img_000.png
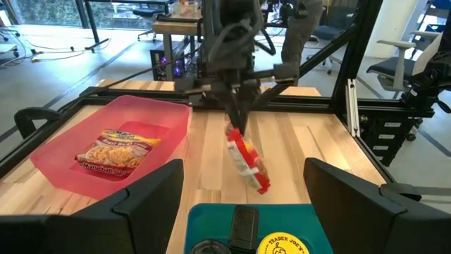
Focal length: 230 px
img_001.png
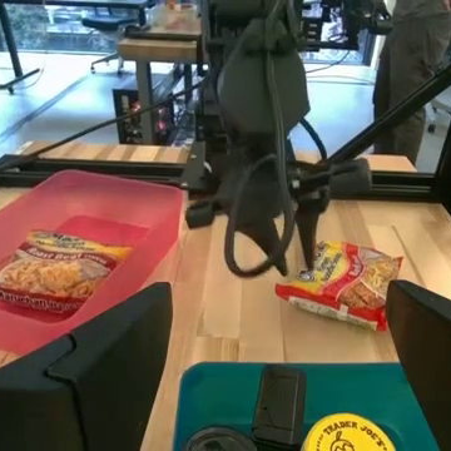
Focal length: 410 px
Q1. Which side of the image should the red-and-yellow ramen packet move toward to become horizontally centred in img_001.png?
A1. left

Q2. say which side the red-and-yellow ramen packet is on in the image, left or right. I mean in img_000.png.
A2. left

